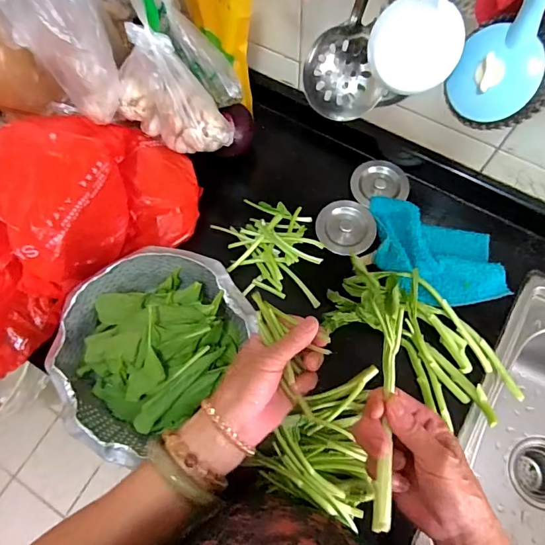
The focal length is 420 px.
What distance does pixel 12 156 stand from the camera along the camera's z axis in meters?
0.393

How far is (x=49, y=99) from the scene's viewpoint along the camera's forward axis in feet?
1.956

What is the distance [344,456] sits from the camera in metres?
0.492

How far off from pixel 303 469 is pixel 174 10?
21.60 inches

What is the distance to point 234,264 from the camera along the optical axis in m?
0.592

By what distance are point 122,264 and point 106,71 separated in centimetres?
22.4

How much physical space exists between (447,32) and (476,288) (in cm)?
39.0

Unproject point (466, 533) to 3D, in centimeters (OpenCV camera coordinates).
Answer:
(15.0, 20.2, 32.5)

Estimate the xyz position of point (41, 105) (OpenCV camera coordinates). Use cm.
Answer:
(-32.0, -23.2, 58.1)

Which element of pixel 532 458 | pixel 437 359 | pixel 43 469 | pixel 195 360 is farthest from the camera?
pixel 43 469

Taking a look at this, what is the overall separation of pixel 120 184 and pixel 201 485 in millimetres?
347

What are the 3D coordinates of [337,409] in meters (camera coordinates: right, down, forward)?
(0.081, 0.170, 0.519)

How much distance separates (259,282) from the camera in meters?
0.599

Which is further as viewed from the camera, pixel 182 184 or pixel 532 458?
pixel 532 458

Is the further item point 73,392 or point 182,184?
point 182,184

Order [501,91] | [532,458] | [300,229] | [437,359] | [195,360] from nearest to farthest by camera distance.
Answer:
[501,91] < [195,360] < [437,359] < [300,229] < [532,458]

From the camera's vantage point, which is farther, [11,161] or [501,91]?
[11,161]

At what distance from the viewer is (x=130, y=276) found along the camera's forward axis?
1.770ft

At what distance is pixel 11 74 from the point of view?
515mm

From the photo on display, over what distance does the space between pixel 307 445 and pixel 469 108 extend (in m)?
0.388

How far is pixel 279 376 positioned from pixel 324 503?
0.203m

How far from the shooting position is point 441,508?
1.078ft

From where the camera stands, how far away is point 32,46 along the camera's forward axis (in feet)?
1.519
